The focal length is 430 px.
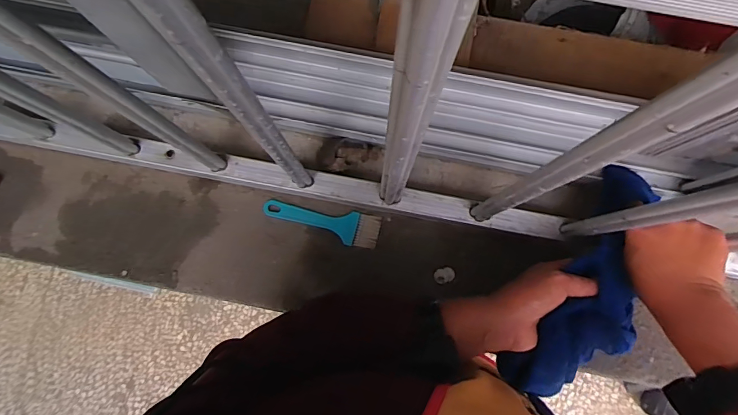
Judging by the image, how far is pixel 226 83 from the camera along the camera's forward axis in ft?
0.774

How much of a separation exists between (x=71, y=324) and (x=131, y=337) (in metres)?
0.199

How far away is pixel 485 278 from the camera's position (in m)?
0.538

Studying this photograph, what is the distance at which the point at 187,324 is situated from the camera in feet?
4.465

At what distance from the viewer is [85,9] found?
0.371m

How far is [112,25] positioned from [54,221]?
291 millimetres

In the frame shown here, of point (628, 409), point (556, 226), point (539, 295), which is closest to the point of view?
point (539, 295)

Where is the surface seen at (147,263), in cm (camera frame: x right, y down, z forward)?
(-28.1, 7.1, 53.8)

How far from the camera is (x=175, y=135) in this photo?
1.379ft

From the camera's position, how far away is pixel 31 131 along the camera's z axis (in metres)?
0.552

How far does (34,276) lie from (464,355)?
144.0 cm

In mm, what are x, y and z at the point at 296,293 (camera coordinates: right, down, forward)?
(-90, 107, 530)

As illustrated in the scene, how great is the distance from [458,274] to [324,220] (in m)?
0.184

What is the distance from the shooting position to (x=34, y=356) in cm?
130.7

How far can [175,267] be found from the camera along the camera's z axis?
1.754 ft

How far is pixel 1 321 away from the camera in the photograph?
4.279 feet

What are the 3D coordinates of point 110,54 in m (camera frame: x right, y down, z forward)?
(-0.254, -0.150, 0.418)

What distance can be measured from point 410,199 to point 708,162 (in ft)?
1.178

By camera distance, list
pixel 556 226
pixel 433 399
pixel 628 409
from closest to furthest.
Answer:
pixel 433 399 → pixel 556 226 → pixel 628 409

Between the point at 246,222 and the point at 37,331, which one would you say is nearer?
the point at 246,222

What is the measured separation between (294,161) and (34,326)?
1402 mm

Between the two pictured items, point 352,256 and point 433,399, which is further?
point 352,256

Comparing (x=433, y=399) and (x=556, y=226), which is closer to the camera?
(x=433, y=399)
